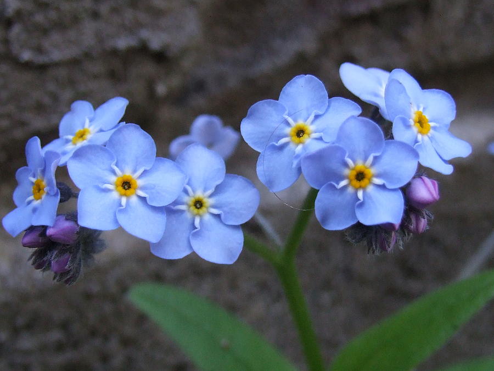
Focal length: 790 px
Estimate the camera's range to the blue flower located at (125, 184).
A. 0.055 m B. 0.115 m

A

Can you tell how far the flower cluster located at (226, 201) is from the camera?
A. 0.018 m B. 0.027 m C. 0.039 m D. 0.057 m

D

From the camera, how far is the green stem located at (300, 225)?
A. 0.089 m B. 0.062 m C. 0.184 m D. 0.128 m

B

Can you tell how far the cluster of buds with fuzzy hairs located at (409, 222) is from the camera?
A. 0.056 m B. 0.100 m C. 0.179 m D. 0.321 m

A

